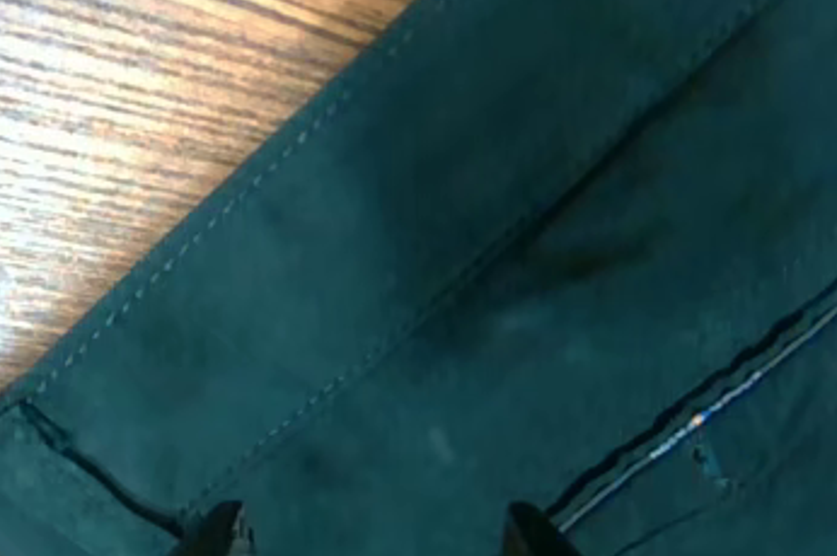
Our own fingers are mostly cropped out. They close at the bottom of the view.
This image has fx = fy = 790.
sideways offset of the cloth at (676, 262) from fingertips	right by 5.3 cm
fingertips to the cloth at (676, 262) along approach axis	5.7 cm
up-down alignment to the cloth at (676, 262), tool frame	up by 1.0 cm
